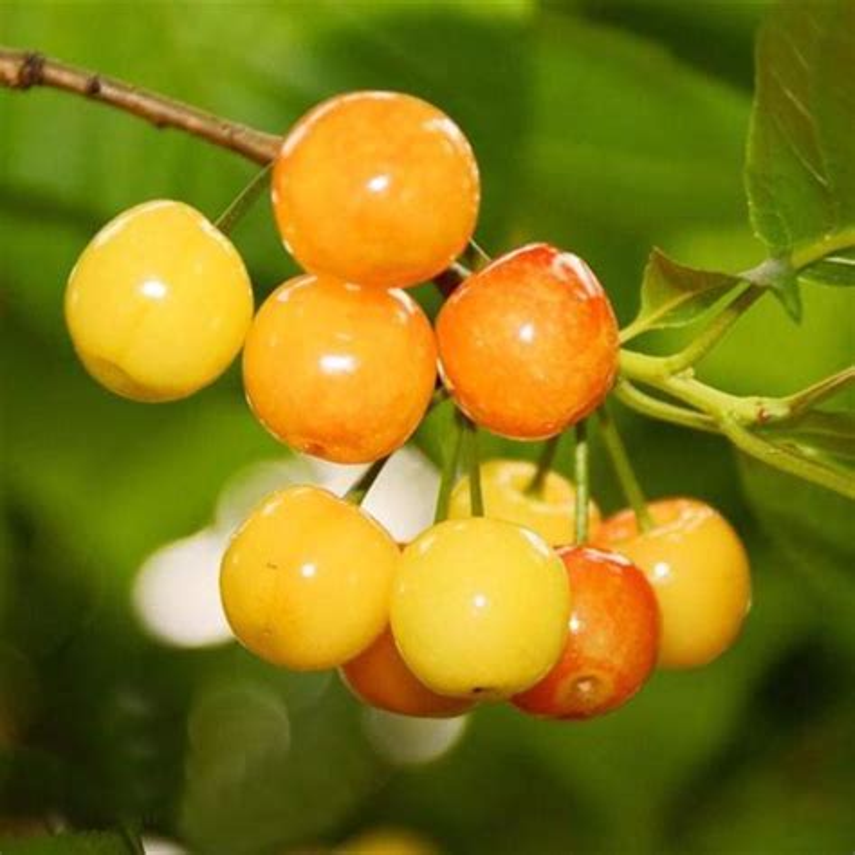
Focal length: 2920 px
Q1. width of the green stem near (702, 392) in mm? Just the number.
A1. 3

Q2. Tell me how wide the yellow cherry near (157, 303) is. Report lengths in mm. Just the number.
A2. 19

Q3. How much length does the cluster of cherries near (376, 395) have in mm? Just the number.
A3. 71

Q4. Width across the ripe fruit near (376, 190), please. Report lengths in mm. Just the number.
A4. 21

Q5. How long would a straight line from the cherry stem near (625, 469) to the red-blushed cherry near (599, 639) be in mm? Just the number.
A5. 29

